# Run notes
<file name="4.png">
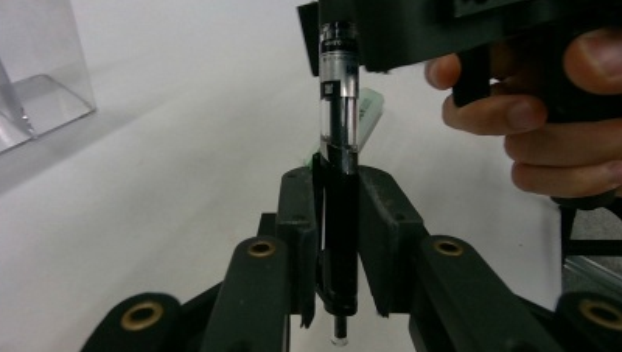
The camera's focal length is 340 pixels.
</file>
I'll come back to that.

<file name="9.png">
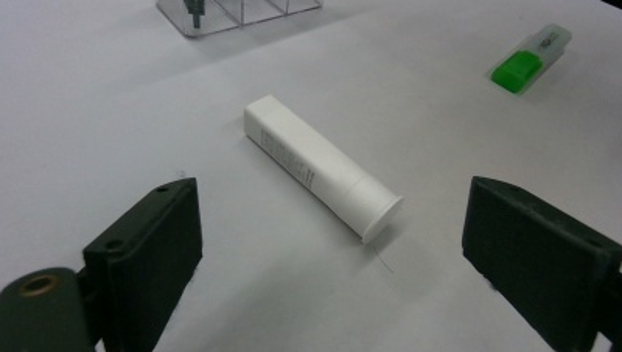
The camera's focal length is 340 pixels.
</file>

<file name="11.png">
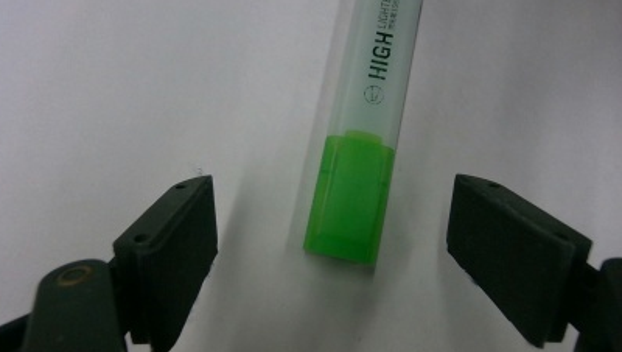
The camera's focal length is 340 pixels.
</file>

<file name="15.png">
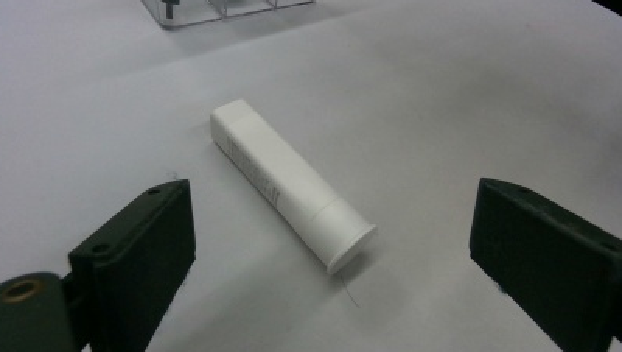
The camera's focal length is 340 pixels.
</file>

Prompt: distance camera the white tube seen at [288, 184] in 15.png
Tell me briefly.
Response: Maybe 135 mm.

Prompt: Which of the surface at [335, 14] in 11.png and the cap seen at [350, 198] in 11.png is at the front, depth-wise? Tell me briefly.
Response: Pretty sure it's the cap seen at [350, 198] in 11.png.

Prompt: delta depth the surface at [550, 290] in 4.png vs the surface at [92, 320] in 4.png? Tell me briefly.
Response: Looks like 74 mm.

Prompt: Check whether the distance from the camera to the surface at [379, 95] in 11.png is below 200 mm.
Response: yes

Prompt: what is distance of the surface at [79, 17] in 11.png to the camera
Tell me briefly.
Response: Roughly 137 mm from the viewpoint.

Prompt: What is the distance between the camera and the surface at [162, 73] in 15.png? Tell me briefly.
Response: 187 mm or so.

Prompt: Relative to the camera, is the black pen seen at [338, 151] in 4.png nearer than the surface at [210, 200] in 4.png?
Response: yes

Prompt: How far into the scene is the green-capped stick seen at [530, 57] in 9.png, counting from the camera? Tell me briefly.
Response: That's 263 mm.

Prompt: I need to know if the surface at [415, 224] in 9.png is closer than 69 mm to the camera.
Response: no

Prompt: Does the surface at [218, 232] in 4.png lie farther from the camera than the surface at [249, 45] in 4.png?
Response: no

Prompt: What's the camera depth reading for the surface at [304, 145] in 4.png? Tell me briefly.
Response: About 255 mm from the camera.

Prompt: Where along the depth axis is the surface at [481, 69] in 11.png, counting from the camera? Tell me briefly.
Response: I'd estimate 138 mm.

